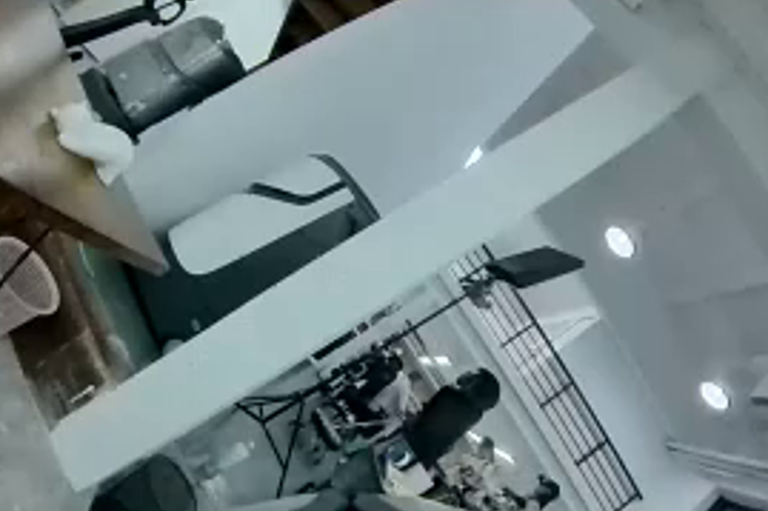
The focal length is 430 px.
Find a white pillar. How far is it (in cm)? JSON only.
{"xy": [512, 181], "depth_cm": 128.7}
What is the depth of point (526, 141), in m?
1.312
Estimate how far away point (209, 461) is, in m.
1.459
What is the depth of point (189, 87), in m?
2.649
